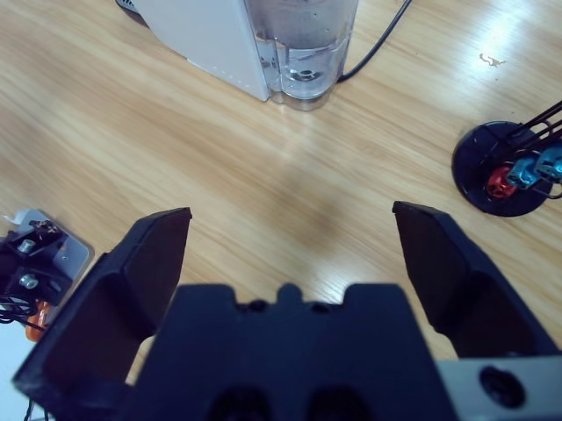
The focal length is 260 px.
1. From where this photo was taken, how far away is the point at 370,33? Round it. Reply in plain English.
The camera is 0.33 meters from the point at 370,33.
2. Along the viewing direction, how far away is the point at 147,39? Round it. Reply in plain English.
The camera is 0.36 meters from the point at 147,39.
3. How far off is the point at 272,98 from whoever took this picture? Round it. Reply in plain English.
It's roughly 0.33 meters from the lens.
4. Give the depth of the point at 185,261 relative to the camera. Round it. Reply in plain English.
I'd say 0.31 meters.
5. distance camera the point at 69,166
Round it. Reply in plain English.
0.34 meters, roughly.
